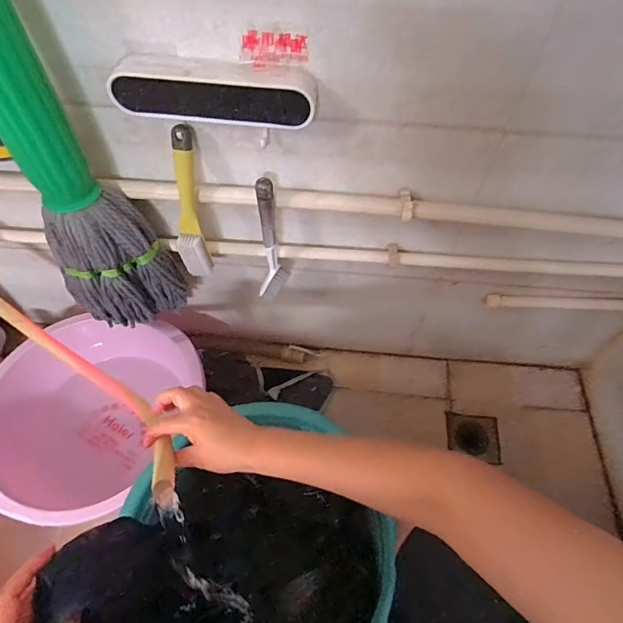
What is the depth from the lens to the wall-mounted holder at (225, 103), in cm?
49.3
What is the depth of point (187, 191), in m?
0.59
